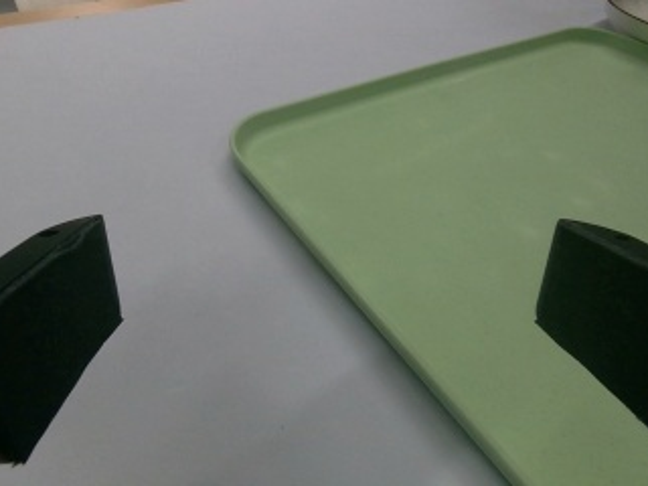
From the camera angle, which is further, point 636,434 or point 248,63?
point 248,63

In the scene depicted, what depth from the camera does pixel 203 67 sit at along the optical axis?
0.33 meters

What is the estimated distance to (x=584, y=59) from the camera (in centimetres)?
38.6

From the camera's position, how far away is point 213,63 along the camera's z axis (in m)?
0.33

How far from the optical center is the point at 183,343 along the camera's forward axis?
167 millimetres

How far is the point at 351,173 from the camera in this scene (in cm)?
24.7

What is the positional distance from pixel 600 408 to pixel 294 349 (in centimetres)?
11.4

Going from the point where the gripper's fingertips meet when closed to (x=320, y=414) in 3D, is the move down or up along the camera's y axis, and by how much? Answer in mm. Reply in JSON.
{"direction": "down", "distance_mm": 58}

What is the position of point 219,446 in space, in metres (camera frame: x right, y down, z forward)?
(-0.034, 0.067, 0.142)

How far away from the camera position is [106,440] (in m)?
0.14

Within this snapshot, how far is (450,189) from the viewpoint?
246 millimetres

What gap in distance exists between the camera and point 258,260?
0.20 meters

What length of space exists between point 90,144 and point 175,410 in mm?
173

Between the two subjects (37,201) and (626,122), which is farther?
(626,122)

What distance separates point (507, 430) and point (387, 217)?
109 mm

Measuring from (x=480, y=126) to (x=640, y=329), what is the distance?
243 mm

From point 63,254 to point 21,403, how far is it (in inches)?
0.94

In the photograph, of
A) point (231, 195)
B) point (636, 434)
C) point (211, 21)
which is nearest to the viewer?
point (636, 434)

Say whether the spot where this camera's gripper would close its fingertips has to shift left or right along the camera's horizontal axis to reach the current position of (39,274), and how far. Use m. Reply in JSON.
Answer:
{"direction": "left", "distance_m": 0.047}

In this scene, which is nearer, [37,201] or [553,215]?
[37,201]

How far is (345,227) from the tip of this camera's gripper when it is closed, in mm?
106

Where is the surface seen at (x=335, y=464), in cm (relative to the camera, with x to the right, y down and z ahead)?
(0.3, 7.2, 14.2)

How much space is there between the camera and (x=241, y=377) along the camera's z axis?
0.16 m

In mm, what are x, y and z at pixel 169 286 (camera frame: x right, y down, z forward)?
(-66, 19, 184)

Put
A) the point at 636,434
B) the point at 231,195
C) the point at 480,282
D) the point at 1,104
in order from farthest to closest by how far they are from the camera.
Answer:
the point at 1,104
the point at 231,195
the point at 480,282
the point at 636,434

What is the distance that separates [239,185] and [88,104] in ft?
0.43

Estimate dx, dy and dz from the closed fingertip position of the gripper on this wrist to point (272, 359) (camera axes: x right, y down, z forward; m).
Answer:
(-0.023, 0.042, 0.054)
